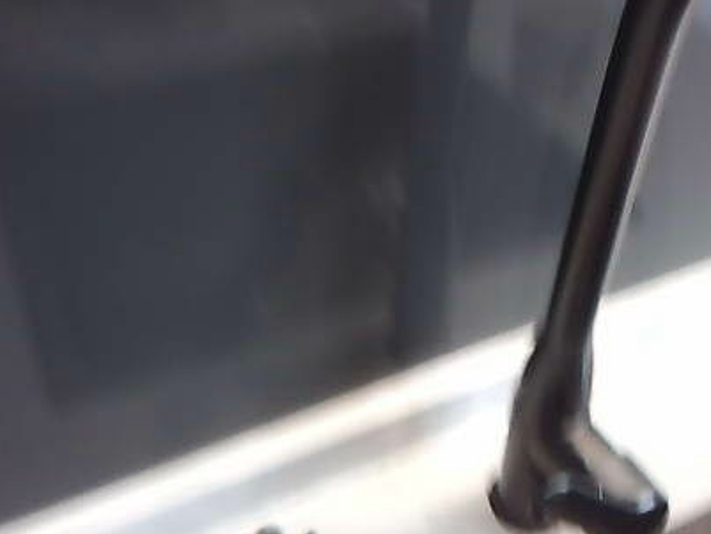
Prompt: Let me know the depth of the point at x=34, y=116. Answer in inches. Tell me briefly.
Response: The z-distance from the camera to the point at x=34, y=116 is 11.2 in.

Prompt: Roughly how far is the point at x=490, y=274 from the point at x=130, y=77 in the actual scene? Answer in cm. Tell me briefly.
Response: The 3D distance between the point at x=490, y=274 and the point at x=130, y=77 comes to 24.4 cm.

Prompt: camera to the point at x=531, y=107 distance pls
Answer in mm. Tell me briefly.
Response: From where the picture was taken, the point at x=531, y=107 is about 394 mm away.

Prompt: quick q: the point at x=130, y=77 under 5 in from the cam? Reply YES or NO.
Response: NO

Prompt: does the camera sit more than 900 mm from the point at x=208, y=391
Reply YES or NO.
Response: NO

